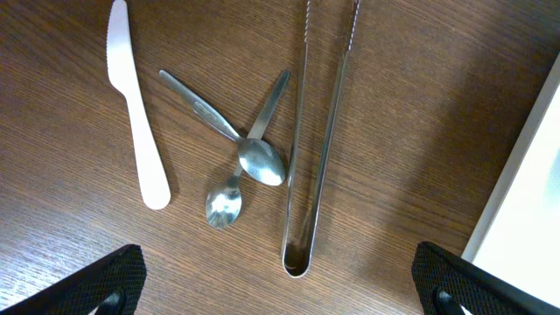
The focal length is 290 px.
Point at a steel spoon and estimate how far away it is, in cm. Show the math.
Location: (259, 157)
Endpoints: (183, 84), (282, 182)
Size in the image = √((282 − 183)² + (182 − 84)²) = 139 px
True size ≈ 11.3 cm
Depth = focal length × true size ÷ size in the image = 290 × 11.3 ÷ 139 = 23.6 cm
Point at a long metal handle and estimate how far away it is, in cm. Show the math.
Location: (203, 108)
Endpoints: (159, 71), (239, 139)
Size in the image = √((239 − 159)² + (139 − 71)²) = 105 px
True size ≈ 8.6 cm
Depth = focal length × true size ÷ size in the image = 290 × 8.6 ÷ 105 = 23.8 cm
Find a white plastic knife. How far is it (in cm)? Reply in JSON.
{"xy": [154, 186], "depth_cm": 22.4}
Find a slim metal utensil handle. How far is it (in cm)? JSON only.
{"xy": [296, 270], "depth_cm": 23.0}
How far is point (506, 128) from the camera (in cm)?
24.1
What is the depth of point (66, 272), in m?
0.224
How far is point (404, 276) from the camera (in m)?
0.234
